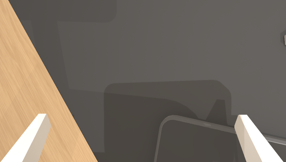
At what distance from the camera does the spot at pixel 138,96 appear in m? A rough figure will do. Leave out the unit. 0.17
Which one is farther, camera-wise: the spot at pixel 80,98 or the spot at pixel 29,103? spot at pixel 29,103
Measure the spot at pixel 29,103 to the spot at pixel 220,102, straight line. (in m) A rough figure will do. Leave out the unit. 0.99
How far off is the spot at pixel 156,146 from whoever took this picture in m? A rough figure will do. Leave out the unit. 0.17
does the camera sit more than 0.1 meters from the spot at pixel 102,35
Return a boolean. True
